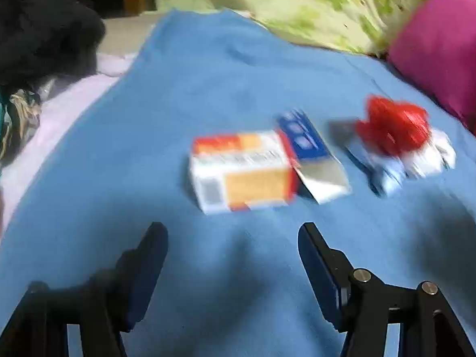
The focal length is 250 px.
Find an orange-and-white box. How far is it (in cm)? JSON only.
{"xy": [237, 171], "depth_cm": 18.7}
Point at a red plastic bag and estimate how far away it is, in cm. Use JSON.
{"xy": [396, 127], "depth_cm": 19.8}
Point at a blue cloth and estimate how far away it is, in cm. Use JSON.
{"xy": [235, 331], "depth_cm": 14.0}
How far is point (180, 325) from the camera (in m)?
0.143
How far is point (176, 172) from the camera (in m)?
0.250
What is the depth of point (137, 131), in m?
0.301
